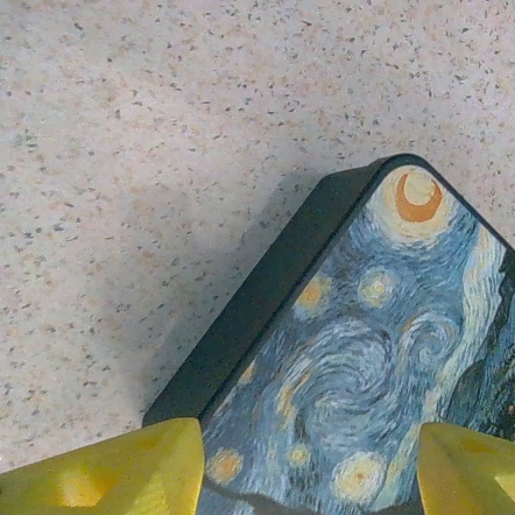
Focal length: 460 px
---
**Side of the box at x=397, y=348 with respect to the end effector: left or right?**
right

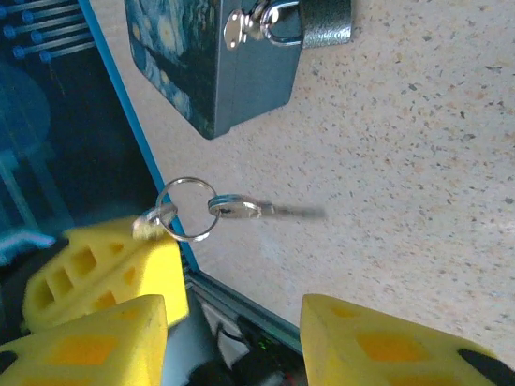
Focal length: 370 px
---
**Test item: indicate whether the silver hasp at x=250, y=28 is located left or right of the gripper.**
right

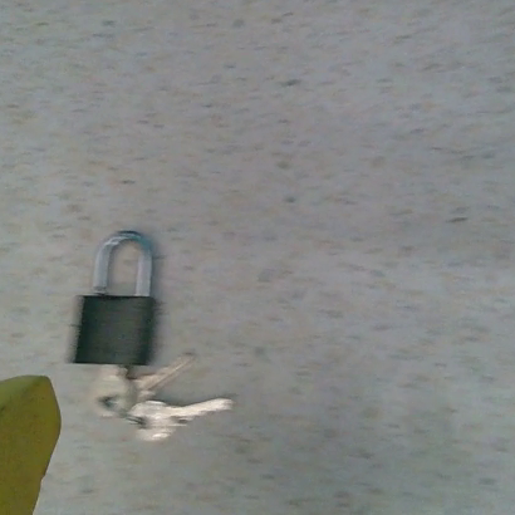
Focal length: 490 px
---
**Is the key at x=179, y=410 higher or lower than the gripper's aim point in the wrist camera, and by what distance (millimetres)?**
down 86 mm

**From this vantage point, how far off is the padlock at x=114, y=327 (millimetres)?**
203 mm

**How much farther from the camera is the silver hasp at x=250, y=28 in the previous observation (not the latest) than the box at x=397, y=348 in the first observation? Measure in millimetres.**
33 mm

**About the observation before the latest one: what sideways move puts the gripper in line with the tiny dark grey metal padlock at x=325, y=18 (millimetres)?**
right 52 mm

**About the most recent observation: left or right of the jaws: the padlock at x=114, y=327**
left

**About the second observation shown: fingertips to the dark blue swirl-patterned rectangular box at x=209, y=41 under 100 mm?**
no

